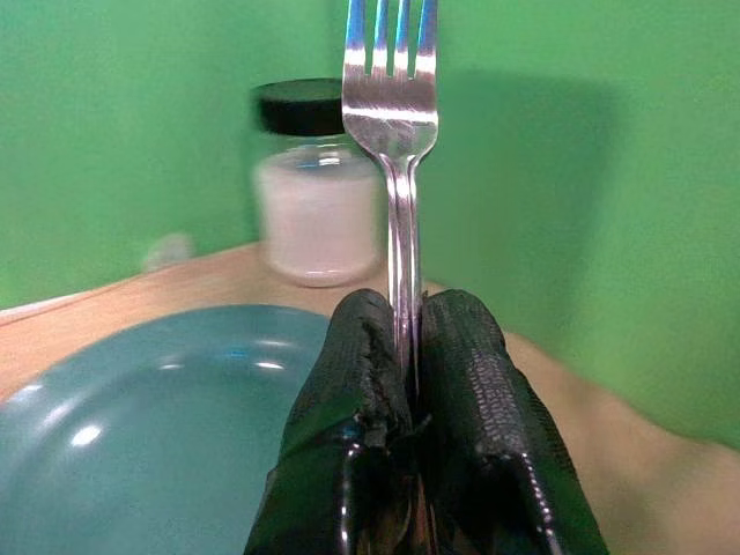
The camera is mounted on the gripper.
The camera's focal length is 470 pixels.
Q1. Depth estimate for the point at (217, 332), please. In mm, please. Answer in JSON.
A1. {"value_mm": 316}

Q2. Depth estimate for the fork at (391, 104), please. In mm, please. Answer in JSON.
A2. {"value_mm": 121}

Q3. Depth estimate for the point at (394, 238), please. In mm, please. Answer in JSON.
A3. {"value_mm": 103}

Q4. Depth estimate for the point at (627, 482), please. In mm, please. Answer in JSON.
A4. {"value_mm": 252}

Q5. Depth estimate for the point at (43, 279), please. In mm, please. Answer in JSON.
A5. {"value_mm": 374}

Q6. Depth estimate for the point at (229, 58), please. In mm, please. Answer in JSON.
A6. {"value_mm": 378}

